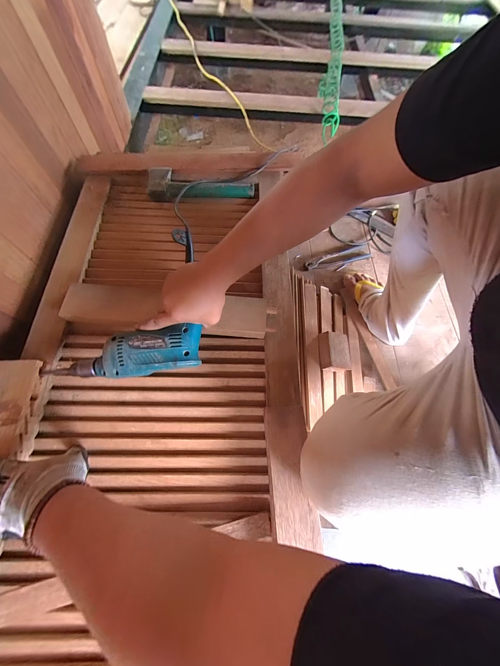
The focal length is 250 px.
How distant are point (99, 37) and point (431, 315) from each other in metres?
1.30

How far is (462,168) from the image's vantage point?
0.23 meters

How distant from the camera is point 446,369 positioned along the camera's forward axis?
0.36 m

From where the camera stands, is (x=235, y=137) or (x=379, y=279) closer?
(x=379, y=279)

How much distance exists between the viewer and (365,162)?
0.870 ft

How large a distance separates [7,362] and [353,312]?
0.76 m

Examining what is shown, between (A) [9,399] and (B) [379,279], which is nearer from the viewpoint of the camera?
(A) [9,399]

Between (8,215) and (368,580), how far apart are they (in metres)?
0.71

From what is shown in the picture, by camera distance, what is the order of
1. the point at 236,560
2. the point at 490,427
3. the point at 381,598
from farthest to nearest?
the point at 490,427 > the point at 236,560 > the point at 381,598

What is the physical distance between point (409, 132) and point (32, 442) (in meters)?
0.63

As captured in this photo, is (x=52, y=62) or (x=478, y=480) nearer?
(x=478, y=480)

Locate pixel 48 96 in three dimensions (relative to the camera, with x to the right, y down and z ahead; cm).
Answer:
(-45.6, -53.6, 51.3)

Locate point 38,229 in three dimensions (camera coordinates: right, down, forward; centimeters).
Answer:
(-47.3, -23.3, 52.0)

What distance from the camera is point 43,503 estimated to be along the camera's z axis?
0.26 metres

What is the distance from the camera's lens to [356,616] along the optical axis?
0.12m

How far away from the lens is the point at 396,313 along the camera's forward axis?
1.891 ft

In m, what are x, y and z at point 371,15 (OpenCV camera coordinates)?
(0.861, -2.285, 1.691)

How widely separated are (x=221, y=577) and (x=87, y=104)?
1.05 m

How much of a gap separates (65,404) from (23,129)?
56.1 centimetres

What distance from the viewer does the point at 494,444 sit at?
273mm

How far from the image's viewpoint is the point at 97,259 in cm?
52.1

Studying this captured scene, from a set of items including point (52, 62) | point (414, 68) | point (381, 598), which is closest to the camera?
point (381, 598)

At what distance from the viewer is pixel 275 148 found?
2235 millimetres
